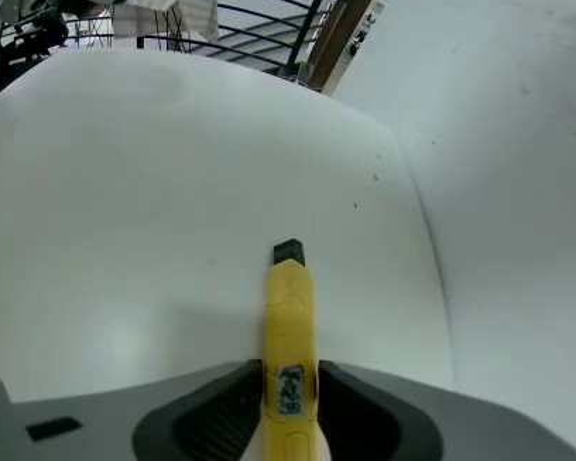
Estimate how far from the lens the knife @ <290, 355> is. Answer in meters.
0.106 meters
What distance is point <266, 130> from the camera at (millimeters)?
222 millimeters
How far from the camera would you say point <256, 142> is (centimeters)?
20.7 centimeters
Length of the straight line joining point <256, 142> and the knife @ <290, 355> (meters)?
0.190 meters
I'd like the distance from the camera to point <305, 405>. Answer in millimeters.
94 millimeters
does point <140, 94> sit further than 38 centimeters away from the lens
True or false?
False
